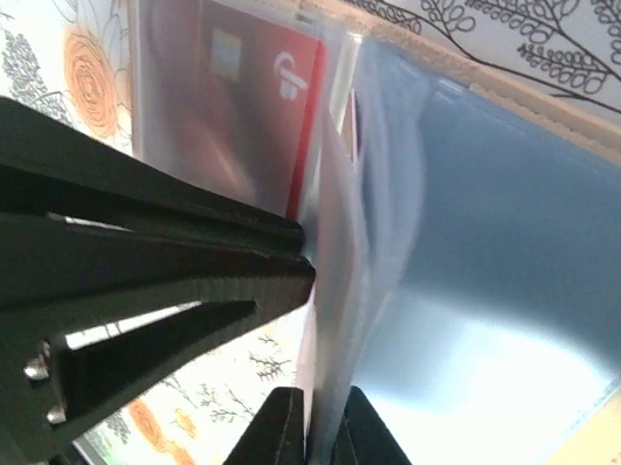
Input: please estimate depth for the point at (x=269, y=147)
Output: Maybe 131 millimeters.
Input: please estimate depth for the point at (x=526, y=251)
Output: Maybe 91 millimeters.
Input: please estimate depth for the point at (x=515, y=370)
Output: Maybe 101 millimeters.
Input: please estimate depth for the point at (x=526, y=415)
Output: Maybe 104 millimeters.
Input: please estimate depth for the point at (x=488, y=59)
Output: Maybe 89 millimeters.
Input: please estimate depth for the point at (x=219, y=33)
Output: Maybe 129 millimeters.
